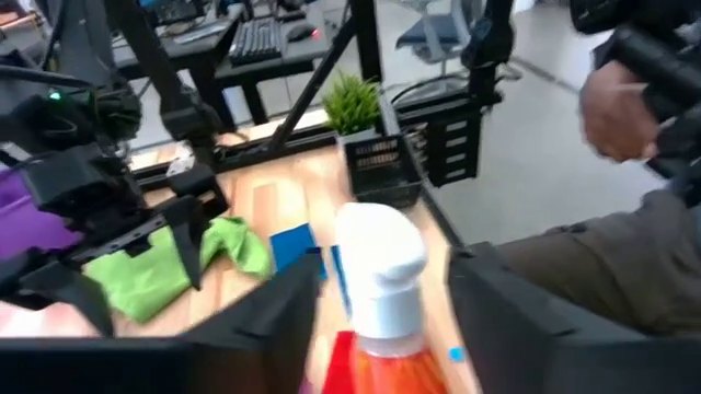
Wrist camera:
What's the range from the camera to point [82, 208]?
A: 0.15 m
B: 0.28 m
B
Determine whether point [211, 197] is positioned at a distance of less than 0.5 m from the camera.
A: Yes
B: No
A
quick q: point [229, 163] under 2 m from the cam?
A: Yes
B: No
A
